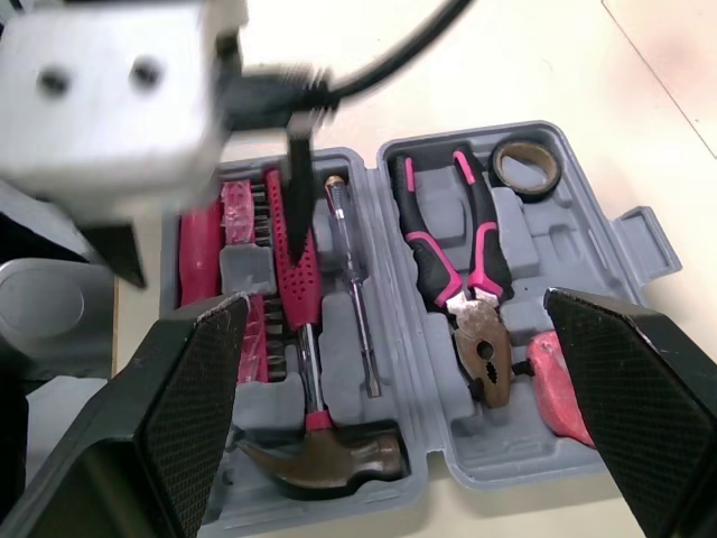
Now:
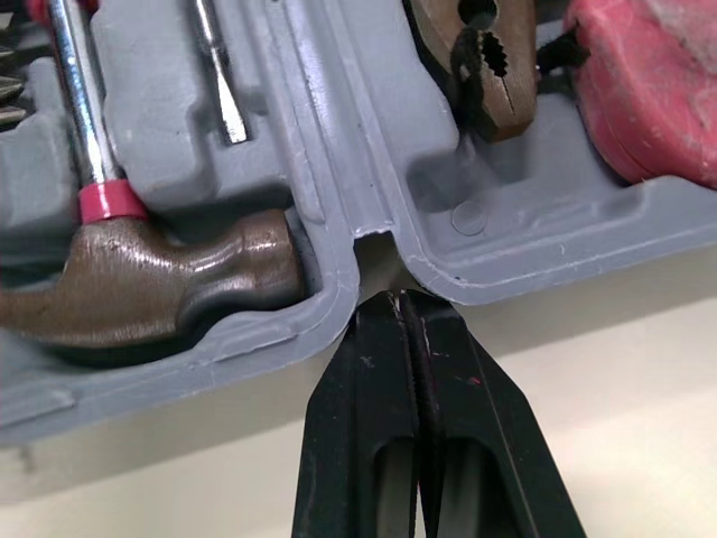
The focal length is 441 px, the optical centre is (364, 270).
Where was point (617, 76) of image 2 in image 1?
[545, 389]
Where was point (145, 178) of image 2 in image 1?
[336, 411]
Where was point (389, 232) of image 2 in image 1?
[441, 451]
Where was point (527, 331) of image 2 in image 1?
[505, 505]
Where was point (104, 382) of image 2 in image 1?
[316, 506]
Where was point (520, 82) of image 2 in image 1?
[502, 386]
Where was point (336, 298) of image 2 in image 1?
[418, 479]
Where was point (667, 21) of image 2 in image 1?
[566, 368]
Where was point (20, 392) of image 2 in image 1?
[279, 505]
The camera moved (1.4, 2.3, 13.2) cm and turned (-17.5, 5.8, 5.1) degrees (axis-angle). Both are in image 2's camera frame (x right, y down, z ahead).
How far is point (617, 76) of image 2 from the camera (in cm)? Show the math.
Same point in image 1: (545, 389)
Lens distortion: small
With the camera's turn undone = (545, 389) rotated by (17.5, -5.8, -5.1) degrees = (494, 236)
Disparity in y = 236 − 76 = 160 px
Pixels from centre = 236 − 270 = -34 px
Depth = (focal length × move down − pixels from centre × move ahead) ÷ disparity = (441 × 2.3 − (-34) × 13.2) ÷ 160 = (1014.3 − (-448.8)) ÷ 160 = 1463.1 ÷ 160 = 9.1 cm
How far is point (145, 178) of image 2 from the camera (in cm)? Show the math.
Same point in image 1: (336, 411)
Lens distortion: small
With the camera's turn undone = (336, 411) rotated by (17.5, -5.8, -5.1) degrees = (299, 276)
Disparity in x = 299 − 145 = 154 px
Pixels from centre = 299 − 364 = -65 px
Depth = (focal length × move right − pixels from centre × move ahead) ÷ disparity = (441 × 1.4 − (-65) × 13.2) ÷ 154 = (617.4 − (-858)) ÷ 154 = 1475.4 ÷ 154 = 9.6 cm
